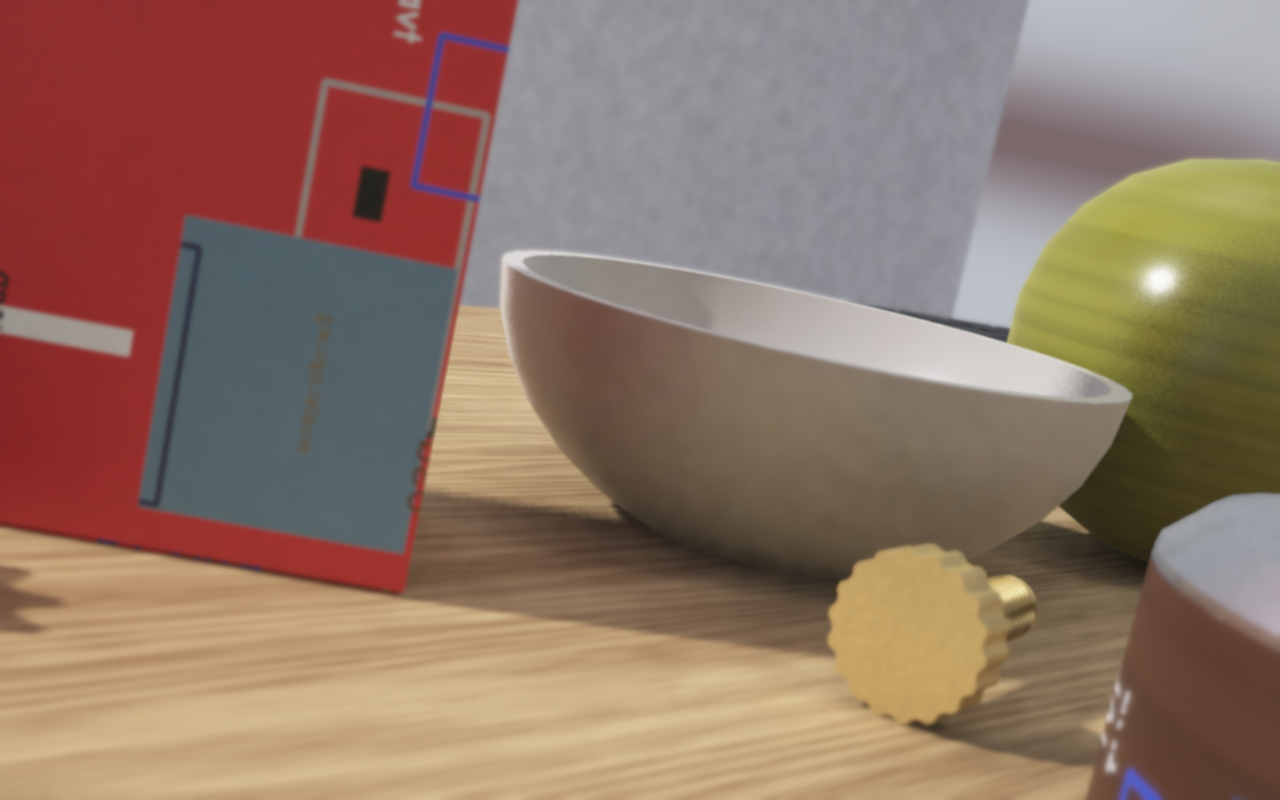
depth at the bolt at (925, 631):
184mm.
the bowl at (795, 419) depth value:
212mm.
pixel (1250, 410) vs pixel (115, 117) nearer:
Pixel (115, 117).
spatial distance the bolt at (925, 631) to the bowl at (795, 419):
38mm.
